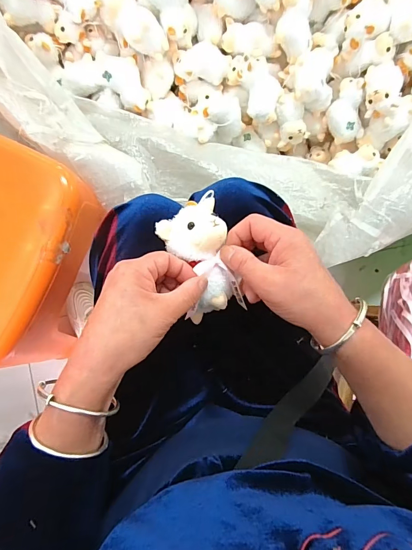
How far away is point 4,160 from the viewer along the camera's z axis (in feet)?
1.567

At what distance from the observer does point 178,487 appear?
0.955 feet

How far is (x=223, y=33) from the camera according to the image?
2.336 ft

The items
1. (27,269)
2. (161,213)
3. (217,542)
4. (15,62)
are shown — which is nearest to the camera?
(217,542)

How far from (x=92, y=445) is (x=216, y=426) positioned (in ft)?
0.478

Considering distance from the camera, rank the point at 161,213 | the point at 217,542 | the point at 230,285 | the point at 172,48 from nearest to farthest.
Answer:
1. the point at 217,542
2. the point at 230,285
3. the point at 161,213
4. the point at 172,48

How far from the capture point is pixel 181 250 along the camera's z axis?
321 millimetres

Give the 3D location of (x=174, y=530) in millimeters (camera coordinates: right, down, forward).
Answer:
(-23, 187, 243)

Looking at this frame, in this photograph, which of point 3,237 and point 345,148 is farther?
point 345,148

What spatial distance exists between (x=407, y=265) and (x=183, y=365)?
48.1cm

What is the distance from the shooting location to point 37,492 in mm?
267

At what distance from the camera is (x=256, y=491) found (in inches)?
11.31

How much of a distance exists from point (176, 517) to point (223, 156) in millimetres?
596

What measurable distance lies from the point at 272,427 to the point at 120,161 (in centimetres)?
47.3

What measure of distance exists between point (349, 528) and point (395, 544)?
1.10 inches

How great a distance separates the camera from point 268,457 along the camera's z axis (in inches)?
12.82

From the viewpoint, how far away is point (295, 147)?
2.645 feet

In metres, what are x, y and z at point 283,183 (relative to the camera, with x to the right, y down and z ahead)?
(0.156, -0.184, 0.668)

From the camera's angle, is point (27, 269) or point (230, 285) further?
point (27, 269)

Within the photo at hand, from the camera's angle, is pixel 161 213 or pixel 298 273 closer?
pixel 298 273

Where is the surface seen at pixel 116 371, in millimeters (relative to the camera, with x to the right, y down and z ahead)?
(-70, 75, 258)

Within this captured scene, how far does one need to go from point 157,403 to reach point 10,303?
0.252 metres

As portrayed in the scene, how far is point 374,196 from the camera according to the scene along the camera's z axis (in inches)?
23.95
